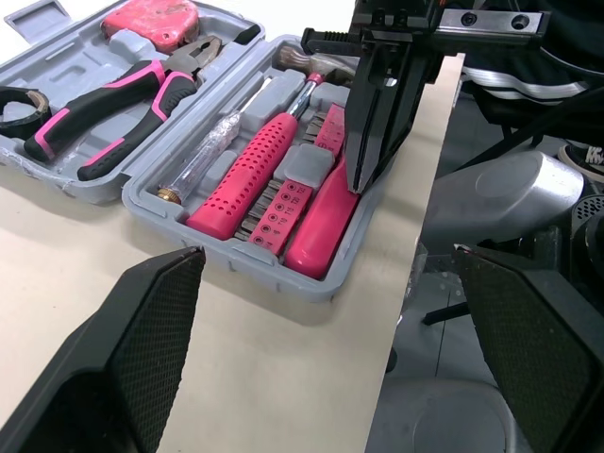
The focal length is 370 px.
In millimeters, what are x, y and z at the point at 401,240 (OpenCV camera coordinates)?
(55, 7, 207)

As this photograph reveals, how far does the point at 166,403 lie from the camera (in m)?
0.08

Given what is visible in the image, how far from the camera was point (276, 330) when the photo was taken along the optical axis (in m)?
0.17

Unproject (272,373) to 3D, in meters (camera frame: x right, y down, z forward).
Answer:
(-0.013, 0.063, 0.159)

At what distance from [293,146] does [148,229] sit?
0.10m

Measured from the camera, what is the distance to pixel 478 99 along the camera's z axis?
2.993 feet

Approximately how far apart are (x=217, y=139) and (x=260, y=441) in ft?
0.52

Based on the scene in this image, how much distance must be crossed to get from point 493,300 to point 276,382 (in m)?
0.10

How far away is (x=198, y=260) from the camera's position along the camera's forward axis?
0.10m

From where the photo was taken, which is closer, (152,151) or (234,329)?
(234,329)

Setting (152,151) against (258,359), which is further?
(152,151)

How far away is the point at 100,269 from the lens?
177 millimetres

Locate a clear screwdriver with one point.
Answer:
(212, 152)

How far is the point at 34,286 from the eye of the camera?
16.9 cm

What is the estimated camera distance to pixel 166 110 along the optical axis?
0.752ft

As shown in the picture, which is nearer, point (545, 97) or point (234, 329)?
point (234, 329)

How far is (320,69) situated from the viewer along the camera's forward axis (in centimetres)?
27.4

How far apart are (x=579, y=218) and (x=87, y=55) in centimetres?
36.0

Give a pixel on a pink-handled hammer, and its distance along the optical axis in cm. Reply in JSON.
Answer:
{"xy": [250, 174], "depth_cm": 20.2}
